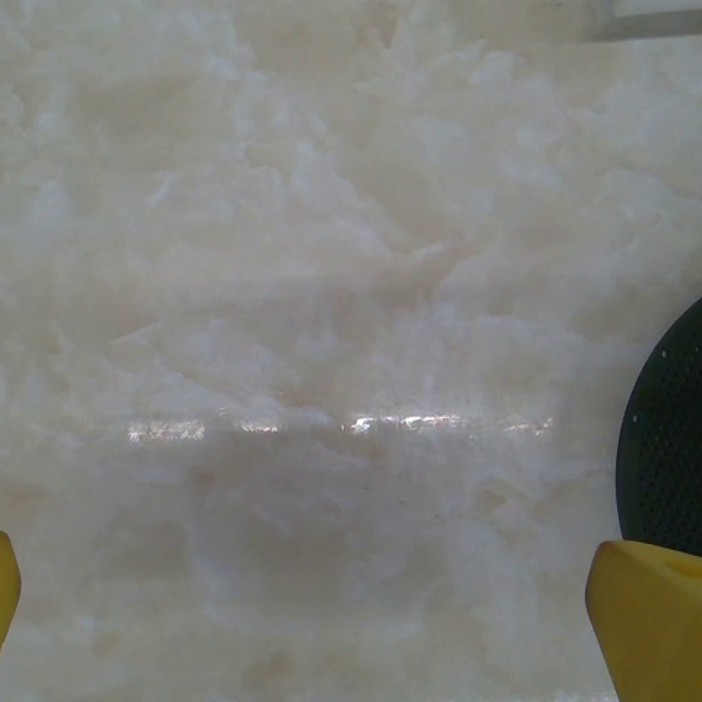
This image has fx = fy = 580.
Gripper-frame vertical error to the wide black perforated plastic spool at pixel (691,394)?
41 millimetres down.
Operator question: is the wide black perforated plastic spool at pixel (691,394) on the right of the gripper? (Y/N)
Y.
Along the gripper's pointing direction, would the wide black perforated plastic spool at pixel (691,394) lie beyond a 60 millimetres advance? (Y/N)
Y.
